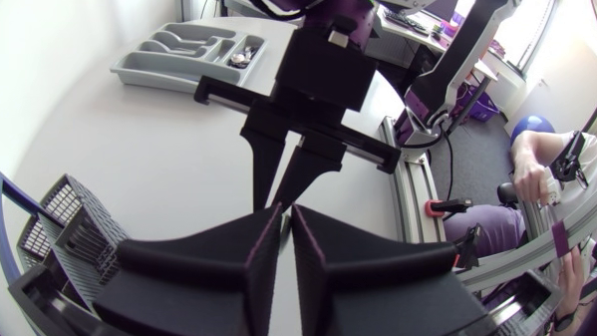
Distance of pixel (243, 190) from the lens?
0.341 metres
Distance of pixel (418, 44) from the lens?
1.788 metres
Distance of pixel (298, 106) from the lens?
0.139 metres
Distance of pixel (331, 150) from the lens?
0.149 metres
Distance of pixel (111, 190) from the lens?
0.285 metres
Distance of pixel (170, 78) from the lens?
0.386 metres
